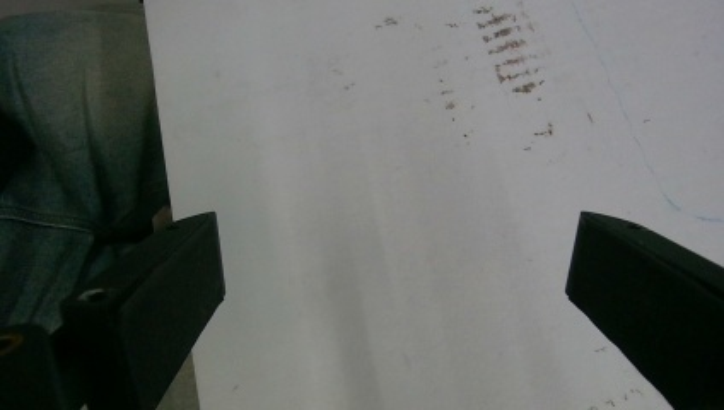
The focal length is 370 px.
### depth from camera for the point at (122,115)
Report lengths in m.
about 0.359 meters

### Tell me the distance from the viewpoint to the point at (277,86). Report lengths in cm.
about 24.3 centimeters

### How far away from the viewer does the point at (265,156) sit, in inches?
about 9.1 inches

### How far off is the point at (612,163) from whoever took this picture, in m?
about 0.242 meters

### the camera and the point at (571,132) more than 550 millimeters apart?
no

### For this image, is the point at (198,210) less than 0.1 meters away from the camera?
no

